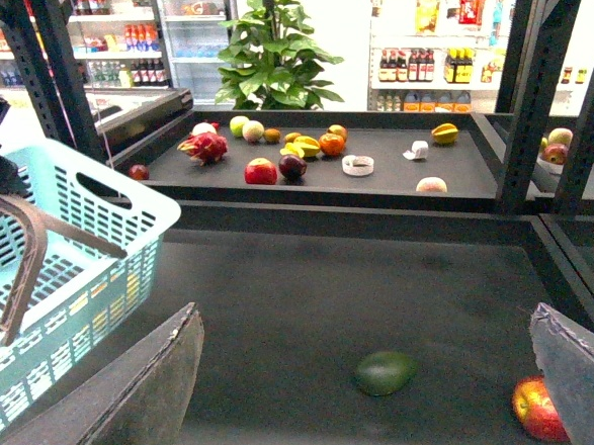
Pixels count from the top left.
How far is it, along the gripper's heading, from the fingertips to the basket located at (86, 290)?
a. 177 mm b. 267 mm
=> b. 267 mm
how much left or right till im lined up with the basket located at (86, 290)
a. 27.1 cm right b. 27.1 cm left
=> b. 27.1 cm left
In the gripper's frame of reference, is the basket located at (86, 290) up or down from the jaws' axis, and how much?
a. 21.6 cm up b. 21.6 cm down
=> b. 21.6 cm down
